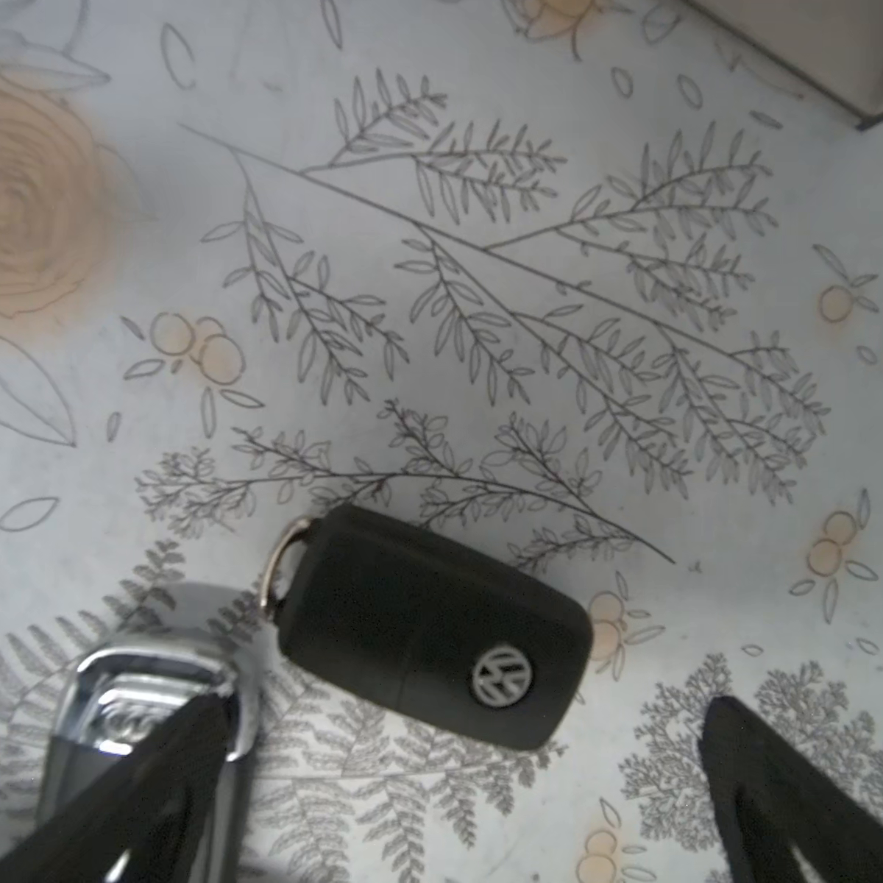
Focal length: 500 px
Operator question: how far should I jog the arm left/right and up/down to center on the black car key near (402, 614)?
You'd go 1.2 cm to the left and 1.5 cm up.

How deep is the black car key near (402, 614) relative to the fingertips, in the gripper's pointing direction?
1.1 cm or so.

